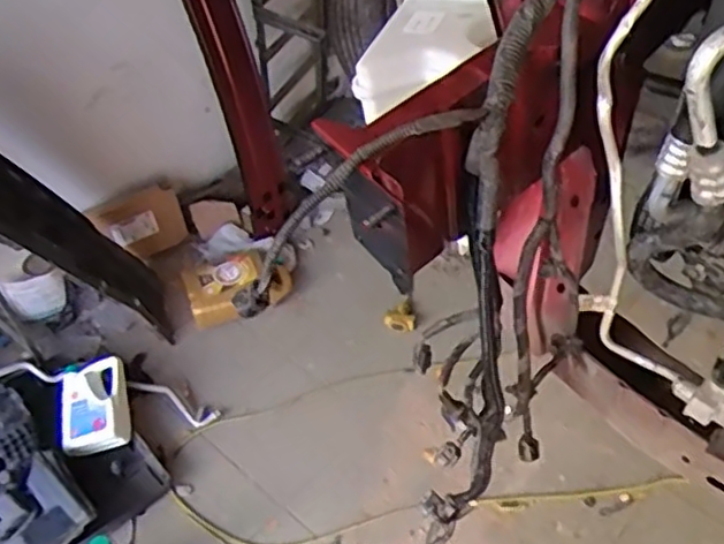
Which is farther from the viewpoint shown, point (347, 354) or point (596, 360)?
point (347, 354)

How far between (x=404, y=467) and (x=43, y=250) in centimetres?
91.0

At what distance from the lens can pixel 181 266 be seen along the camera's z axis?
2109 millimetres

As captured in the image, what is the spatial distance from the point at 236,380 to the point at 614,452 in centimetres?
95.3

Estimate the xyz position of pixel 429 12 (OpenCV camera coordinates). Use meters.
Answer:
(0.062, -0.239, 0.680)

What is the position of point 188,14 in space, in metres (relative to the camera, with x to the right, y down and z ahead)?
(-0.430, -0.636, 1.828)

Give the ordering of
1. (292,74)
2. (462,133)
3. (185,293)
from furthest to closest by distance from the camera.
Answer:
(292,74), (185,293), (462,133)

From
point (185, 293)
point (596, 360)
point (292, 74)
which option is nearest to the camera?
point (596, 360)

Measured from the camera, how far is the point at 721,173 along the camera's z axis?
421mm

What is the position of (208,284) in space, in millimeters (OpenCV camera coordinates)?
(-403, 32, 1945)

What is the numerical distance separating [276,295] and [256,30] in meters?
0.72

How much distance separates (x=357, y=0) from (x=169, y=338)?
1.10 metres

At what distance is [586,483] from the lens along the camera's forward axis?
5.477ft

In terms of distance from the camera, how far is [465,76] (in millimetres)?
527

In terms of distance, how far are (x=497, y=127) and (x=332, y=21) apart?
5.941 feet

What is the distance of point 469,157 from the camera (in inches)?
19.51

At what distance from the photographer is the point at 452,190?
0.53 meters

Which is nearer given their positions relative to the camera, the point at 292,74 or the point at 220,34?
the point at 220,34

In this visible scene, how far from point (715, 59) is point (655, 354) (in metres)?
0.33

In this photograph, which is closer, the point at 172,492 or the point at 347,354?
the point at 172,492

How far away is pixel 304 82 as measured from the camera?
2344 millimetres

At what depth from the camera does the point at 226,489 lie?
167.6cm

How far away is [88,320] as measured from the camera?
6.446 feet
